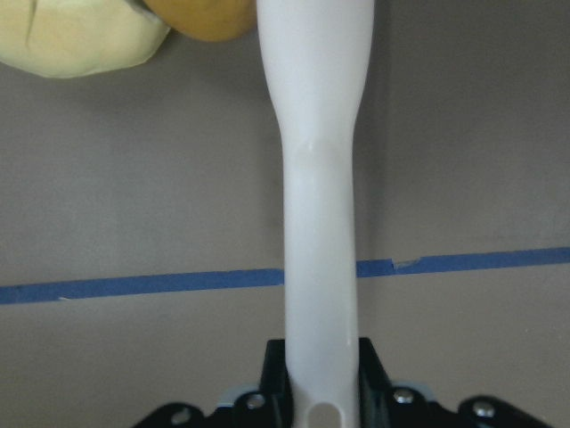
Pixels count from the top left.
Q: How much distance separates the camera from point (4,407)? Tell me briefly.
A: Looking through the camera, point (4,407) is about 8.7 inches away.
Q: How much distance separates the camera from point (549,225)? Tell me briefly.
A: Looking through the camera, point (549,225) is about 9.0 inches away.
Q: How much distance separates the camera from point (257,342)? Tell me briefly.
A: Looking through the camera, point (257,342) is about 8.9 inches away.
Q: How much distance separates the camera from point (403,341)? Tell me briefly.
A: Looking through the camera, point (403,341) is about 9.3 inches away.
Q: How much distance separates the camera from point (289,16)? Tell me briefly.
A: Looking through the camera, point (289,16) is about 5.2 inches away.
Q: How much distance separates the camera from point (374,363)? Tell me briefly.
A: Looking through the camera, point (374,363) is about 5.3 inches away.
